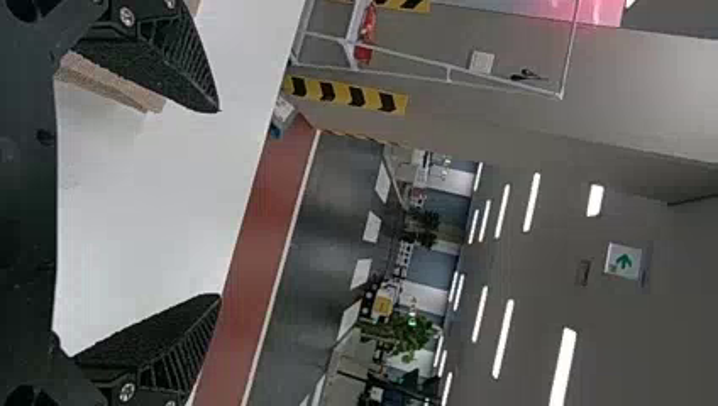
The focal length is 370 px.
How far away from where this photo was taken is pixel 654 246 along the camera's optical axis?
267.3 cm

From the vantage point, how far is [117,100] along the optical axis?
0.30 m

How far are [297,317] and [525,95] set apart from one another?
294.1cm

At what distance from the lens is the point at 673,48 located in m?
1.98

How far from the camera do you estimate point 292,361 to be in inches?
153.94

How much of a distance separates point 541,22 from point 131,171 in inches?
94.16

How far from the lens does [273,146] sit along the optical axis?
2.43 meters

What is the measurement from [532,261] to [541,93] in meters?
4.22

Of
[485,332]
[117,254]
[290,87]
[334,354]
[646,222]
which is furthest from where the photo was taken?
[485,332]

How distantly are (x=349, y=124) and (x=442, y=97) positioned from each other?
0.80 m

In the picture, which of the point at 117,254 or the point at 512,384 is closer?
the point at 117,254

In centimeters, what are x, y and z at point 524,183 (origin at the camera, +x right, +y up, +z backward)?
(322.4, 36.2, -740.5)

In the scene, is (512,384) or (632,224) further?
(512,384)

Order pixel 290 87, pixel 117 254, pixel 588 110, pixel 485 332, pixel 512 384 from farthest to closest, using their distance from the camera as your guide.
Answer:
pixel 485 332 > pixel 512 384 > pixel 290 87 > pixel 588 110 > pixel 117 254

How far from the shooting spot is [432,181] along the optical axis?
1396.1 centimetres

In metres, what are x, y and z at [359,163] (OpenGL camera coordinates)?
(-0.063, 0.523, -5.043)

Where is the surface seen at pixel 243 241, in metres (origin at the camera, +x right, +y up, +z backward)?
(-0.759, -0.248, -2.297)

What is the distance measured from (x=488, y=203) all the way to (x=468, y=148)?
28.535 feet

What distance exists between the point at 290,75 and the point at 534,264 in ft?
15.43

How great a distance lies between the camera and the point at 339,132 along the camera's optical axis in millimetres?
3001

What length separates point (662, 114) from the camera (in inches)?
76.06

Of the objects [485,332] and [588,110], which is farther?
[485,332]

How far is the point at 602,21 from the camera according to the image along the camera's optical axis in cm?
221.9
